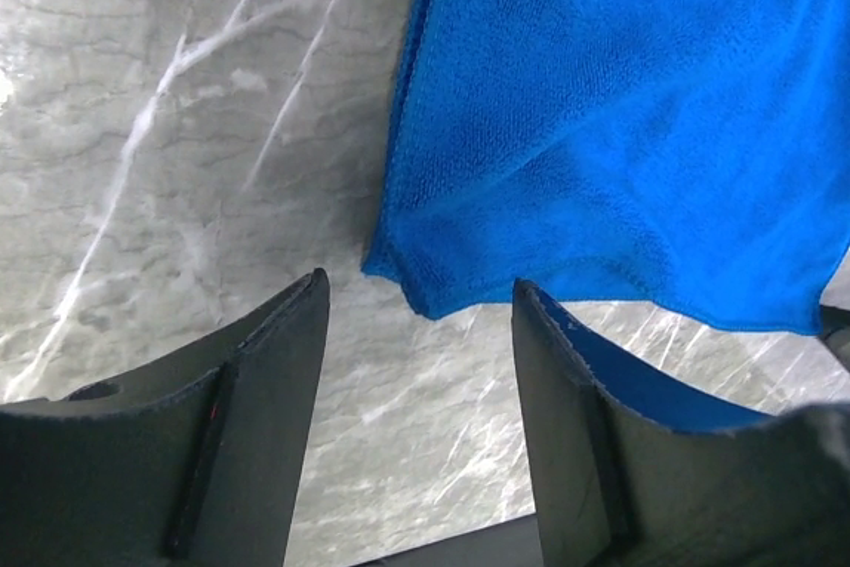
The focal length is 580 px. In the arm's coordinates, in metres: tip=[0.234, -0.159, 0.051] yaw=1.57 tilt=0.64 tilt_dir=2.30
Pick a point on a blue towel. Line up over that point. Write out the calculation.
Blue towel: pixel (656, 94)
Where the gripper would land: (363, 225)
Offset right in the picture ≈ 0.109 m
Offset up in the picture ≈ 0.031 m
Picture right, in the arm's axes = (cos(yaw), sin(yaw)) = (cos(1.57), sin(1.57)) = (0.001, 1.000)
Picture up, in the arm's axes = (-sin(yaw), cos(yaw)) = (-1.000, 0.001)
Move = offset right × picture right + offset up × picture up = 0.109 × (0.001, 1.000) + 0.031 × (-1.000, 0.001) = (-0.031, 0.109) m
Target = tip + move = (0.234, -0.159) + (-0.031, 0.109) = (0.203, -0.050) m
Distance to move = √((-0.031)² + 0.109²) = 0.113 m
Lined up to begin with (within 0.02 m)? 0.113 ≥ 0.02, so no
